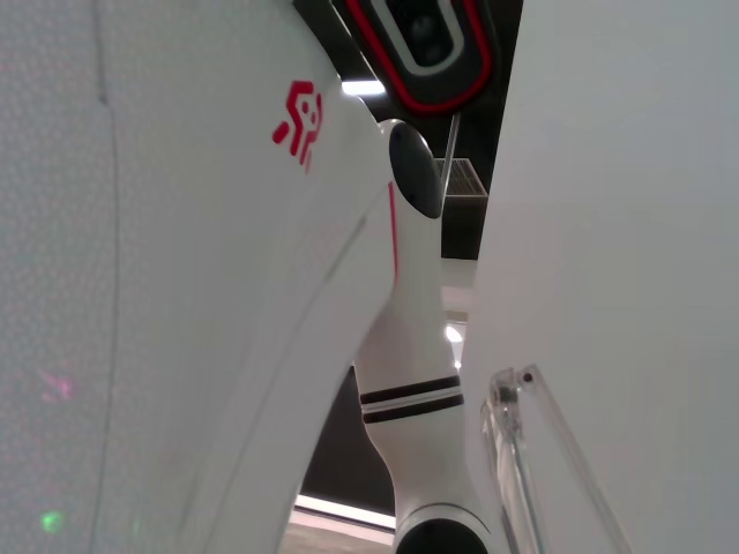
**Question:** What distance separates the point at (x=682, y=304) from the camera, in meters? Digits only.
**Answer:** 0.645

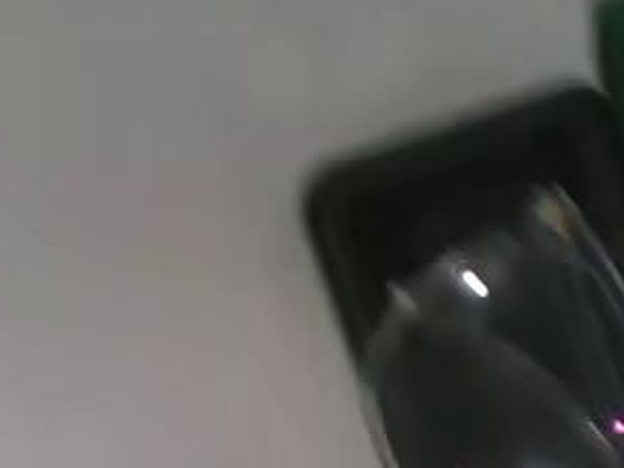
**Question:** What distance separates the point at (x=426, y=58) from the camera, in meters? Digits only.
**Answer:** 0.291

